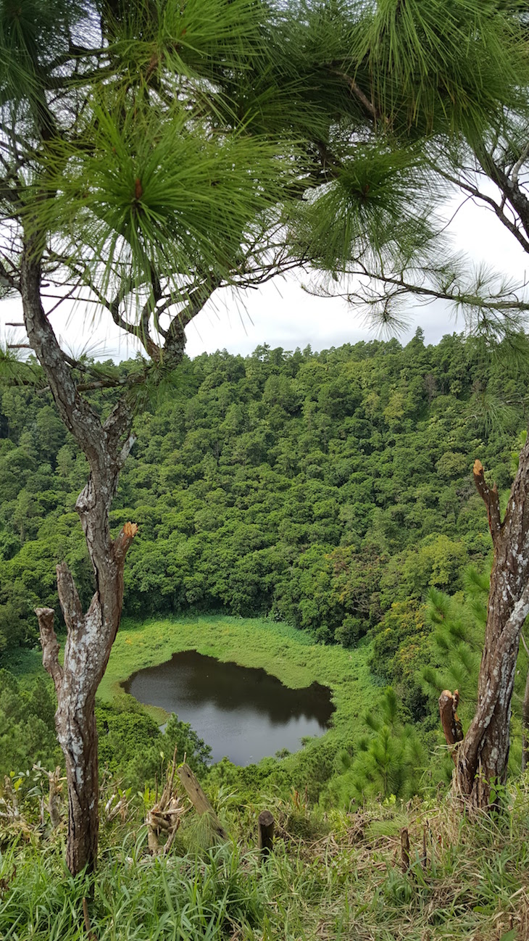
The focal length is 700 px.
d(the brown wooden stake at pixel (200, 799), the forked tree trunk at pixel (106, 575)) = 151 cm
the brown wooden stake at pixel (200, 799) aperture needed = 9 cm
